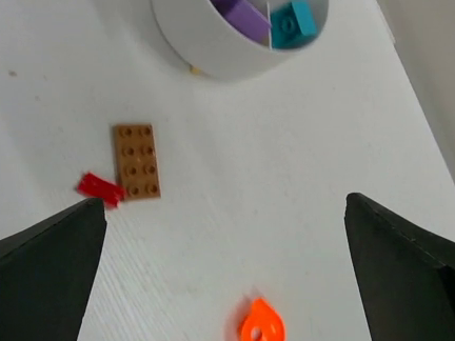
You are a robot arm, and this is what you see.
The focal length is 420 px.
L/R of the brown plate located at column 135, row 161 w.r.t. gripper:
Left.
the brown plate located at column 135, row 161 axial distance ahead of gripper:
13.0 cm.
